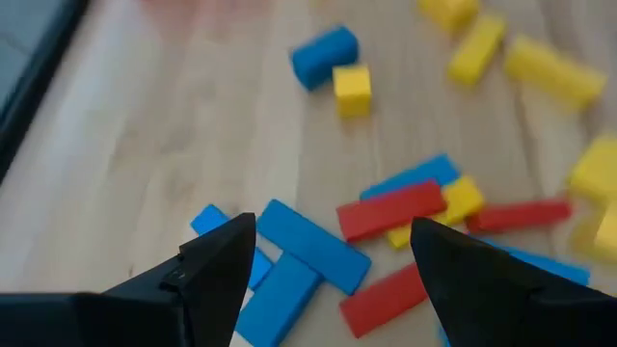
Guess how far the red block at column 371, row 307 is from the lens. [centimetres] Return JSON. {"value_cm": 21.0}
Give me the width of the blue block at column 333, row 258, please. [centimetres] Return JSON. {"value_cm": 2.8}
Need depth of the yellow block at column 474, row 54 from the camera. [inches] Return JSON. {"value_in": 11.2}
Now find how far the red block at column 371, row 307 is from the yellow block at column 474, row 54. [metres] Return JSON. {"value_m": 0.240}
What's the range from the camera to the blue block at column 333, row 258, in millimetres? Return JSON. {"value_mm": 227}
